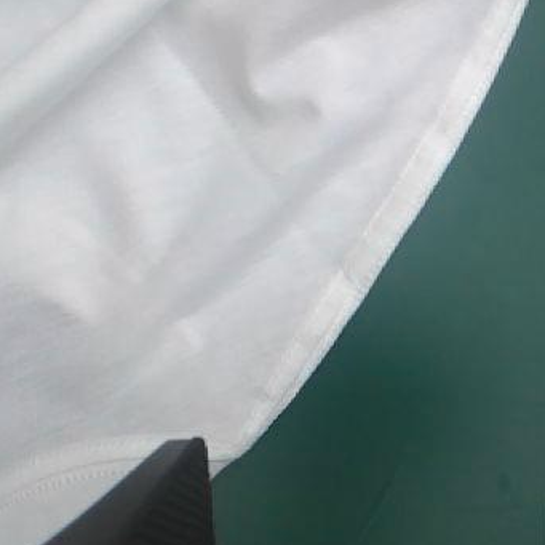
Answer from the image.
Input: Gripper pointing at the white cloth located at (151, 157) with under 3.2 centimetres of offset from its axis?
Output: No
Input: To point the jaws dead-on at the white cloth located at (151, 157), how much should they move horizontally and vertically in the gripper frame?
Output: 0.065 metres left; 0.027 metres up.
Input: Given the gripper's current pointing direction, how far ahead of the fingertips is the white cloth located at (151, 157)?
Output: 0.125 metres forward.
